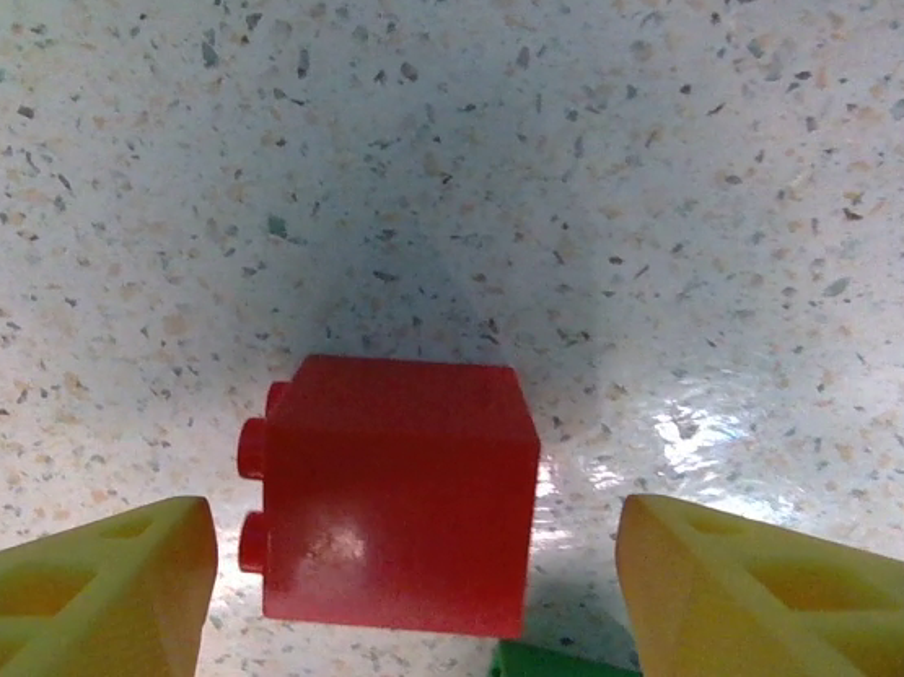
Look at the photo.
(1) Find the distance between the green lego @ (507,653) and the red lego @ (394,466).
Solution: 0.064 meters.
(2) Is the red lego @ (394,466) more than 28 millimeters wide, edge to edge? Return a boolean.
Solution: True
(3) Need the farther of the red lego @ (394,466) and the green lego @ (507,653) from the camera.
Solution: The green lego.
